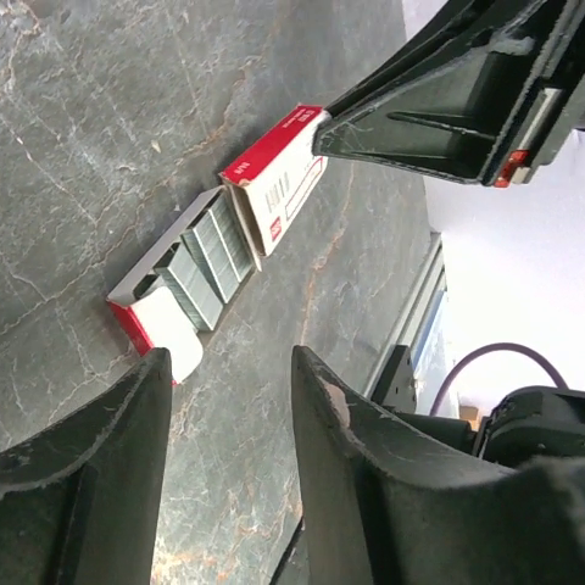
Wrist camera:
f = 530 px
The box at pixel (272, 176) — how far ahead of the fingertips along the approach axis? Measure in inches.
3.9 in

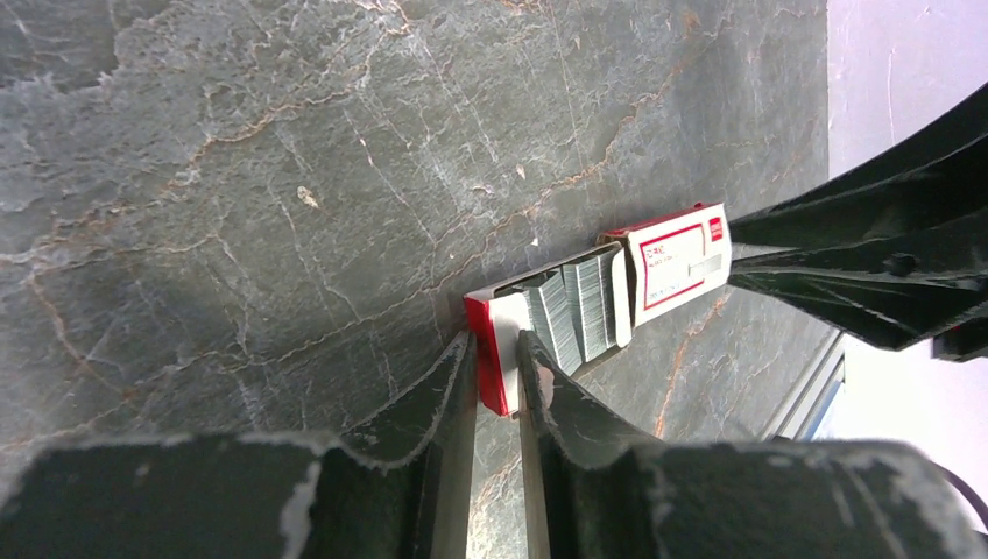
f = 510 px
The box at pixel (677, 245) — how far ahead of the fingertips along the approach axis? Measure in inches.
2.3 in

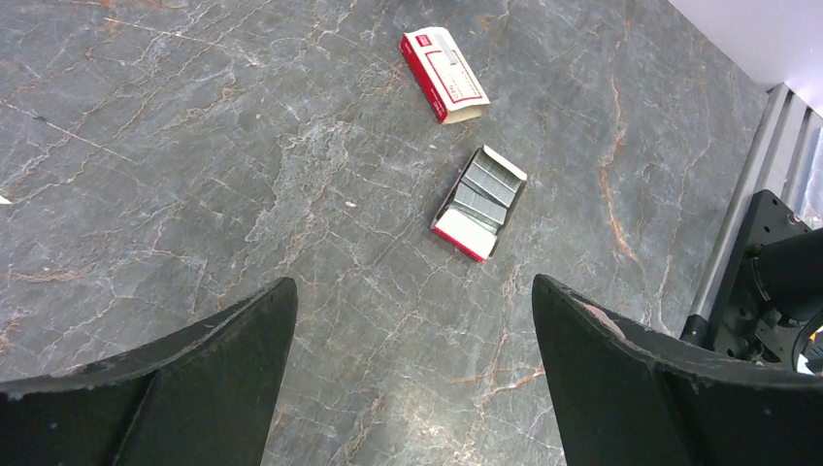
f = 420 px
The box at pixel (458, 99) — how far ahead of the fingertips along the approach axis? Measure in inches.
6.5 in

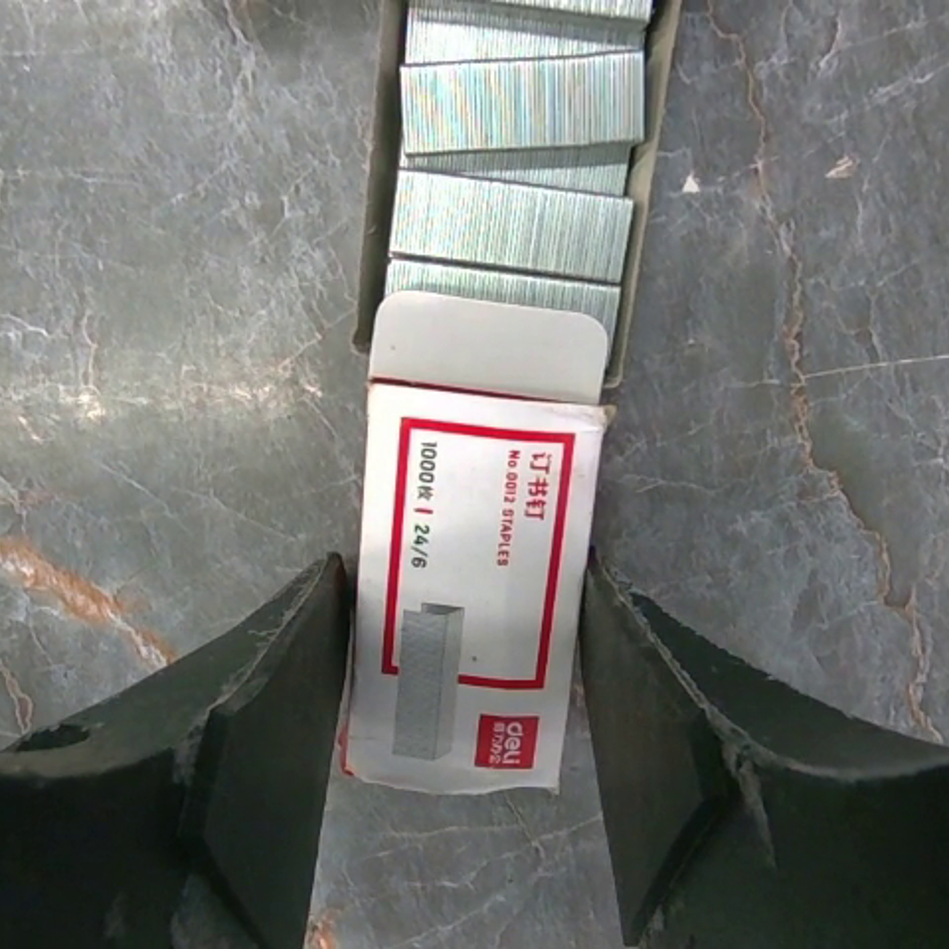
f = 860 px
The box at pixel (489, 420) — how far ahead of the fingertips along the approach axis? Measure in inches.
0.3 in

